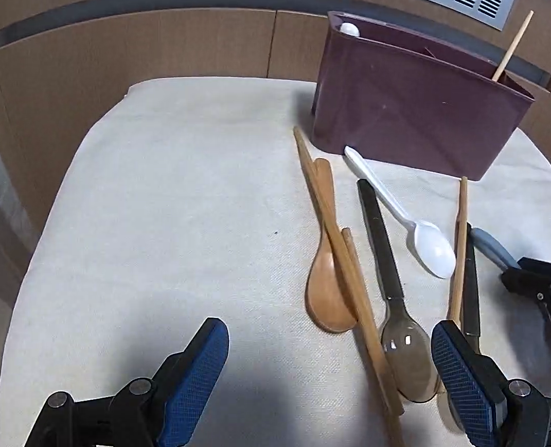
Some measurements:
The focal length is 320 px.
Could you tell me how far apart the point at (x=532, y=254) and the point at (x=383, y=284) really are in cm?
Somewhere around 15.7 centimetres.
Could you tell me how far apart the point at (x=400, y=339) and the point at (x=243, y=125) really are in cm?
Somewhere around 22.0 centimetres.
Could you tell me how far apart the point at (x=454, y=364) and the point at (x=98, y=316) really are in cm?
Somewhere around 17.1 centimetres.
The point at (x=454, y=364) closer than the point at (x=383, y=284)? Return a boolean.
true
